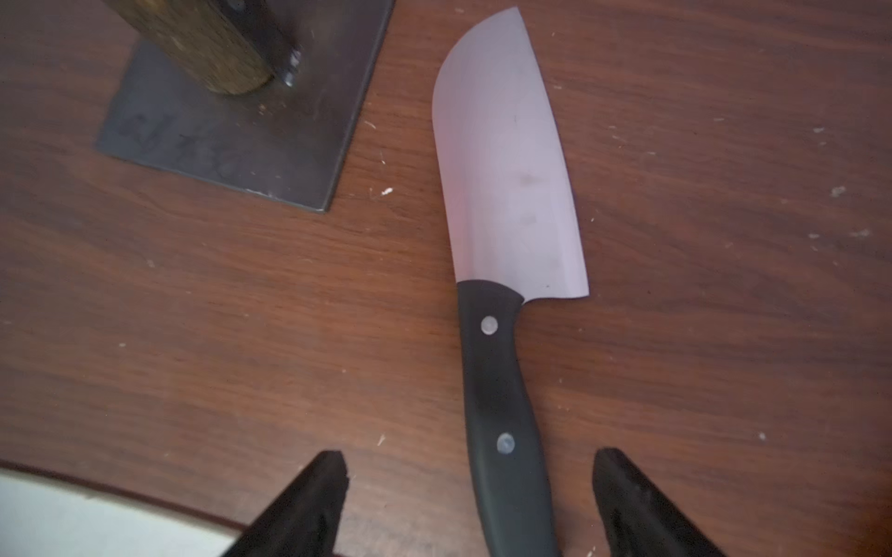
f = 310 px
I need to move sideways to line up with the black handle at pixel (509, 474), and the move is 2 centimetres to the right.
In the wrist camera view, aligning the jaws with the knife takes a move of 3 centimetres to the right and 2 centimetres up.
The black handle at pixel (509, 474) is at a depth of 13 centimetres.
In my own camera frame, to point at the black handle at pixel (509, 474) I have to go down.
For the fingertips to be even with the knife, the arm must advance 8 centimetres.
